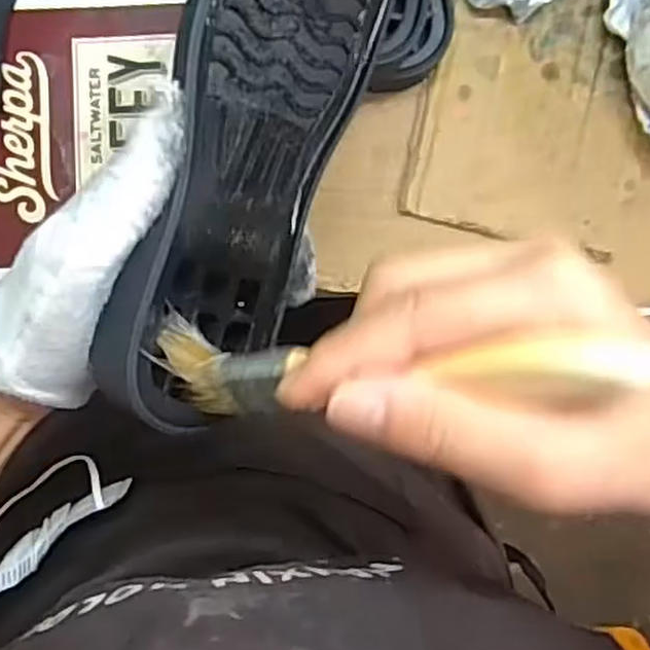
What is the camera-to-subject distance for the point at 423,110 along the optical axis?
0.395m

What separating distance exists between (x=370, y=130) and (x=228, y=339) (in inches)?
6.98

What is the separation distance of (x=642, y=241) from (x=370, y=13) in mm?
213

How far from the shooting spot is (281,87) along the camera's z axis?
0.880ft

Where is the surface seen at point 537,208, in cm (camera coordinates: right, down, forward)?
(11.2, -6.2, 40.3)

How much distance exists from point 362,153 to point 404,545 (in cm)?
20.0

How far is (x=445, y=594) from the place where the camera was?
0.259m

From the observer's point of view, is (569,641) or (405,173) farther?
(405,173)

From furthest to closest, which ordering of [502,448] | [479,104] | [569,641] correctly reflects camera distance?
[479,104]
[569,641]
[502,448]

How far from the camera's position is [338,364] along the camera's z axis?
0.204m

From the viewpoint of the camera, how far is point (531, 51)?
39.8 cm

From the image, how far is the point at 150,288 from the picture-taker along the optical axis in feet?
0.768

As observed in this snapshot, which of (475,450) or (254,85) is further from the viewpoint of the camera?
(254,85)

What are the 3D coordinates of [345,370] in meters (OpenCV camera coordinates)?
(0.005, 0.012, 0.203)

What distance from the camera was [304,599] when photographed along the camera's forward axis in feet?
0.759

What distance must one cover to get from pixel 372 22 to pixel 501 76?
13.0 centimetres

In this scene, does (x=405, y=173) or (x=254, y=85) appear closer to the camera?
(x=254, y=85)

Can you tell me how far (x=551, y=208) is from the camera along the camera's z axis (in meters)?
0.404

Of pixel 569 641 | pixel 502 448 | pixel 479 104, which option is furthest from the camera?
pixel 479 104

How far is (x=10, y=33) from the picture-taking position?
15.21 inches

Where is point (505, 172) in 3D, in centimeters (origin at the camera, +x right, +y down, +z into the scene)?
(9.5, -8.1, 39.8)

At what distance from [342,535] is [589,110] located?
256mm

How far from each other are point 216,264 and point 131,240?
0.034 meters
